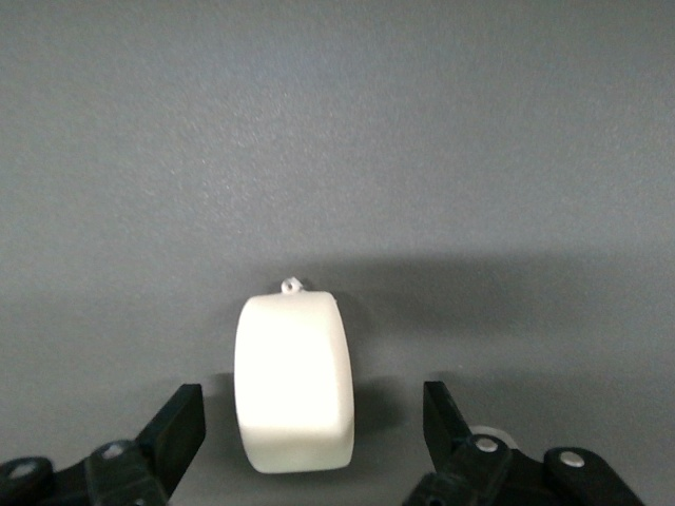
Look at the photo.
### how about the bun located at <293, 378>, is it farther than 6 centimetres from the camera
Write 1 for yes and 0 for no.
1

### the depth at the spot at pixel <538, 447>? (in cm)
The camera is 15.8 centimetres from the spot at pixel <538, 447>.

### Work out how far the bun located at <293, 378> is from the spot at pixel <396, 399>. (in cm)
It comes to 5.2 centimetres.

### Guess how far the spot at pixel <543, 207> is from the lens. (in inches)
6.0 inches from the camera.

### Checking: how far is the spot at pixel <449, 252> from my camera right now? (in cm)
Roughly 15.3 centimetres.

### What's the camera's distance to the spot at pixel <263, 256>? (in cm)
Roughly 15.6 centimetres.

